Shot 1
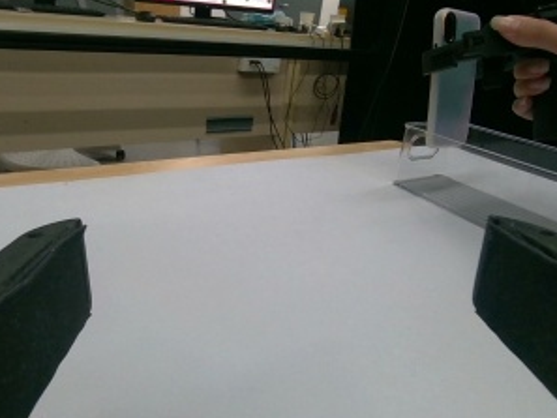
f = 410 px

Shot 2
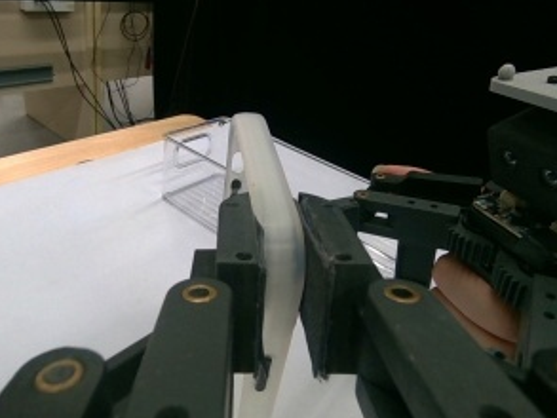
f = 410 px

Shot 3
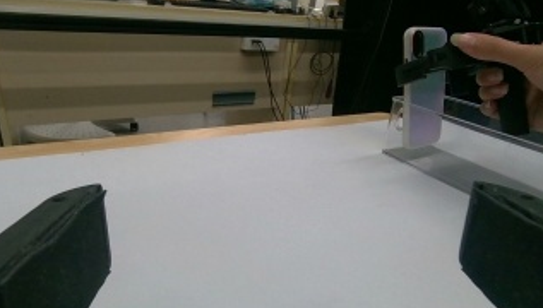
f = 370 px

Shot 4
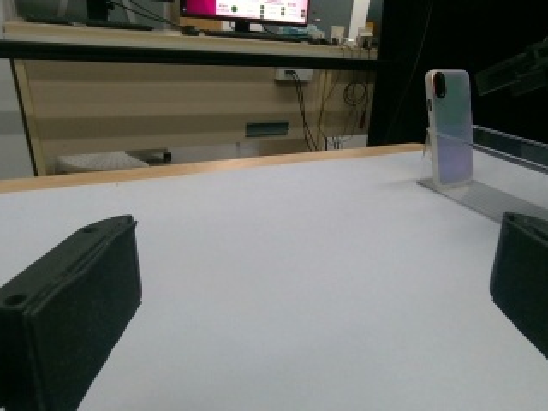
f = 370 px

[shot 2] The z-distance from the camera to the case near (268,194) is 0.10 m.
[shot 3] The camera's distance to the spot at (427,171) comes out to 0.45 m.
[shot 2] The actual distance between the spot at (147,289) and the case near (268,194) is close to 0.25 m.
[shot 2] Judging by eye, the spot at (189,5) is 1.33 m from the camera.
